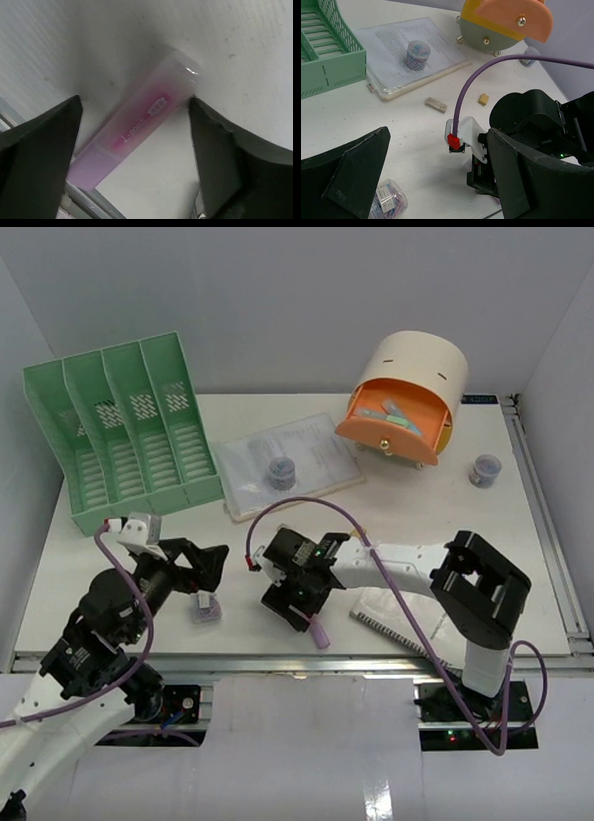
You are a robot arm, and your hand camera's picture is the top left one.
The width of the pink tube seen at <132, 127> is 0.024 m.
